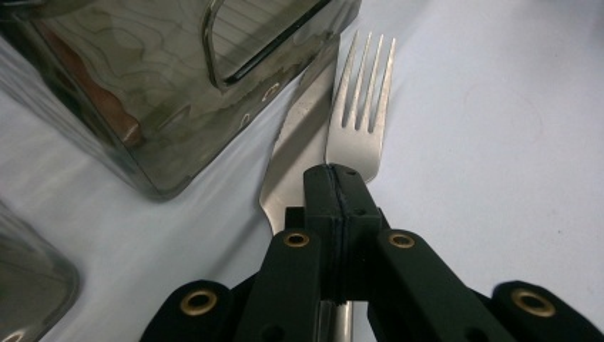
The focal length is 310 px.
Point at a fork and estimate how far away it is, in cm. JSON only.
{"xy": [355, 137], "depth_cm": 13.5}
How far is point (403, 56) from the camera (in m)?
0.165
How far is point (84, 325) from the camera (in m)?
0.093
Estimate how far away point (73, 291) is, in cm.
9.4
